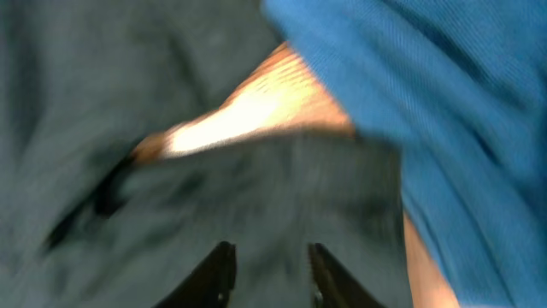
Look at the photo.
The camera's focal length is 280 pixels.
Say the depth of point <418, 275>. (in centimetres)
13.0 centimetres

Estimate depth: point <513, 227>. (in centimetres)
10.5 centimetres

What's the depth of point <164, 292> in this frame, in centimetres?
19.6 centimetres

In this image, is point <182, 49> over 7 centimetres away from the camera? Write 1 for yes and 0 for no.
1

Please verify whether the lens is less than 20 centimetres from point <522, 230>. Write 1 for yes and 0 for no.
1

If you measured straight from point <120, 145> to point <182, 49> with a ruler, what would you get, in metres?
0.078 metres

